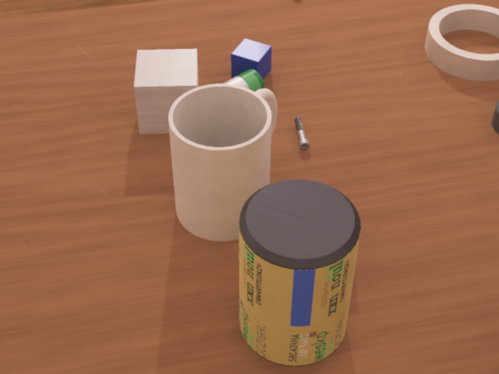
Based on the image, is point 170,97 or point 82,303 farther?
point 170,97

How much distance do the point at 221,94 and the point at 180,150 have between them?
2.54 inches

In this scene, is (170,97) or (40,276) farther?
(170,97)

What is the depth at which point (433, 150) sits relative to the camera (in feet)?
2.295

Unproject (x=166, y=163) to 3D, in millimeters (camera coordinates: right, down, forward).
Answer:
(-70, -20, 687)

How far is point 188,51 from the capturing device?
71.1 cm

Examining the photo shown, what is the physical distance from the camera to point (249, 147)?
0.566 meters

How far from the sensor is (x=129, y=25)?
83.2 cm

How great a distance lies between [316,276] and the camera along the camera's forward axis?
0.477 m

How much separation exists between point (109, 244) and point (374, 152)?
0.782 feet

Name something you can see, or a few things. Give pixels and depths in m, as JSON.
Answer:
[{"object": "bolt", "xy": [301, 135], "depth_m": 0.702}, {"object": "cube", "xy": [251, 58], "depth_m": 0.744}]

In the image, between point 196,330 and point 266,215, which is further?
point 196,330

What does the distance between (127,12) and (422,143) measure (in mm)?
342

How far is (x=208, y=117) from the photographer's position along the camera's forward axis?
628 millimetres

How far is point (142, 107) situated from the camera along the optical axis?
0.692 metres

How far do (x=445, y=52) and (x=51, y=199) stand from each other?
1.266 ft

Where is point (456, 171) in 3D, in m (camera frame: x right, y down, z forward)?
(0.173, -0.013, 0.682)

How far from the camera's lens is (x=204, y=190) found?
0.589 meters
